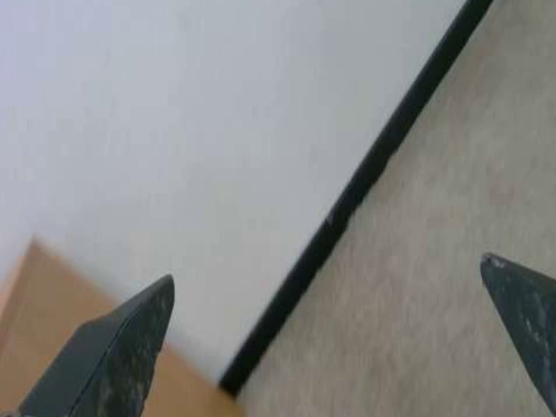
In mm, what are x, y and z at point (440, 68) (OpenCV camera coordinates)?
(398, -256, 920)

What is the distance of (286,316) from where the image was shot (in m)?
0.842

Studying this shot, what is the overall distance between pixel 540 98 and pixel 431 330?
392mm

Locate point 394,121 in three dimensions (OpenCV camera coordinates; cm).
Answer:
(27.4, -15.3, 89.0)

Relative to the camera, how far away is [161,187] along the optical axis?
0.697 meters

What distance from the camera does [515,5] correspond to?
33.92 inches

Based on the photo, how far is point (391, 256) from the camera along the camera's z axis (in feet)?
2.380

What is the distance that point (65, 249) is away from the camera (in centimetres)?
64.6

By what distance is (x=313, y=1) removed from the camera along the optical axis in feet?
2.515

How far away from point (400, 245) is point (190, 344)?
440mm

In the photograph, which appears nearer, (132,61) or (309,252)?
(132,61)

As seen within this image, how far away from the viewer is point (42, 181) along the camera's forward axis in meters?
0.621

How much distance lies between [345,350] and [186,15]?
1.717ft

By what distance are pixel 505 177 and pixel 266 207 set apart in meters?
0.447

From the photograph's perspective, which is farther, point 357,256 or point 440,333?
point 357,256

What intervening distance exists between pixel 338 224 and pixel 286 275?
14.7 cm

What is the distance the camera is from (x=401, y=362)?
0.591 meters

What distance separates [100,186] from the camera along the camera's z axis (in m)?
0.657

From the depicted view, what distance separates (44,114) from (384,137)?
26.19 inches

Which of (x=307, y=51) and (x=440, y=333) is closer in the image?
(x=440, y=333)

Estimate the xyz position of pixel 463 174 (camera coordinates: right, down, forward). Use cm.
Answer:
(35.4, -4.9, 70.8)
